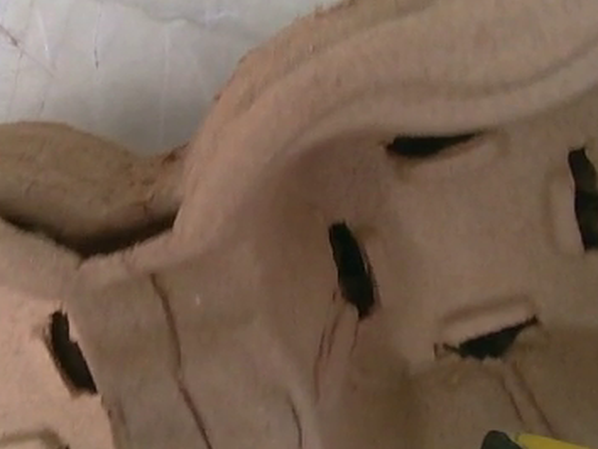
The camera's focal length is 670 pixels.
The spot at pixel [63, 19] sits 17.5 centimeters from the camera.
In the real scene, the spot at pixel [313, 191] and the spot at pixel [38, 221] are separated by 5.0 centimeters, point to point.
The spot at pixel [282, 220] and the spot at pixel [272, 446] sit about 3.6 centimeters from each other.
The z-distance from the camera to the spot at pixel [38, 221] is 9.9 centimeters.
